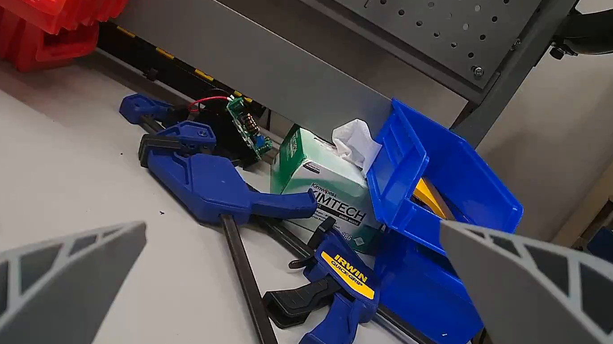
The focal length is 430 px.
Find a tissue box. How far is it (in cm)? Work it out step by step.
Position in the image: (307, 162)
Edges: (311, 231), (343, 159)
Apparent span = √((343 - 311)² + (231 - 159)²) = 79 px
Physical span ≈ 8.4 cm
Depth = focal length · physical span / apparent span = 430 · 8.4 / 79 = 45.7 cm
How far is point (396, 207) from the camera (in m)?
0.353
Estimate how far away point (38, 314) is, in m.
0.067
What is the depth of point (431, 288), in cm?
36.9
